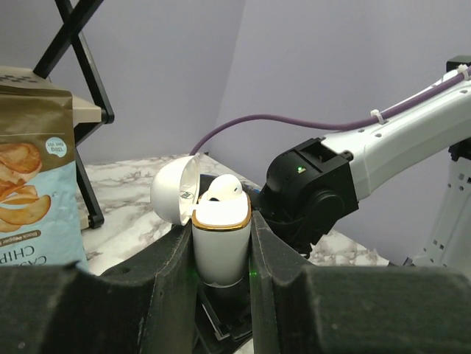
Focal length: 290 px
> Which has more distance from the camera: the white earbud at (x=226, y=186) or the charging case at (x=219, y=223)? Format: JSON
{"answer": "white earbud"}
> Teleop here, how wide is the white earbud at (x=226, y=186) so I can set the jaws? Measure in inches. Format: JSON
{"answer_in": 0.6}
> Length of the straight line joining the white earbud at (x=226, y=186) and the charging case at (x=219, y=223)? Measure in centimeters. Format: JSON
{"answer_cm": 2.5}
